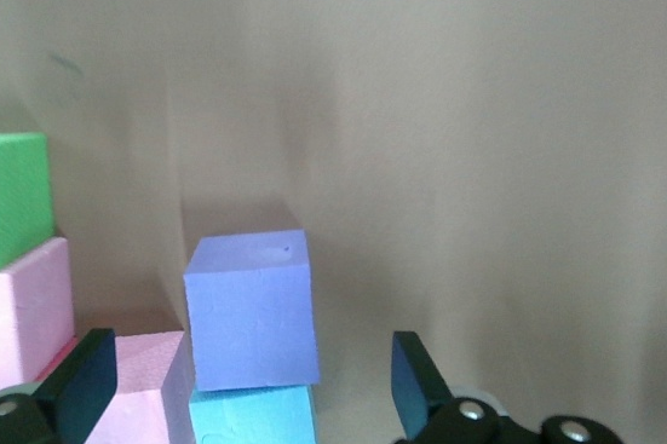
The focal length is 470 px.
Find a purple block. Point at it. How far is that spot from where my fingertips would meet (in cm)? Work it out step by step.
Where the fingertips would meet: at (254, 357), depth ≈ 16.4 cm
Purple block: at (248, 281), depth ≈ 20.7 cm
Forward = object depth − fingertip depth = 20.7 − 16.4 = 4.3 cm
Right of the fingertips ≈ -0.5 cm
Down from the fingertips ≈ -1.8 cm
Distance = √(forward² + right² + down²) = √(4.3² + (-0.5)² + (-1.8)²) = 4.7 cm
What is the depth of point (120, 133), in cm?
26.2
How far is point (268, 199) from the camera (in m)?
0.268
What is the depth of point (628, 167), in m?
0.265
